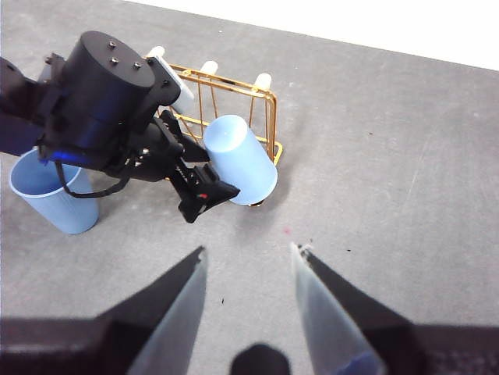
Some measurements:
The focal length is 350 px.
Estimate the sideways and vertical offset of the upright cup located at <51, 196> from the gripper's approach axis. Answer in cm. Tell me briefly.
Go 23.0 cm left and 8.3 cm down.

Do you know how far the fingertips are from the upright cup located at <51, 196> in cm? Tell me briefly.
35.2 cm, roughly.

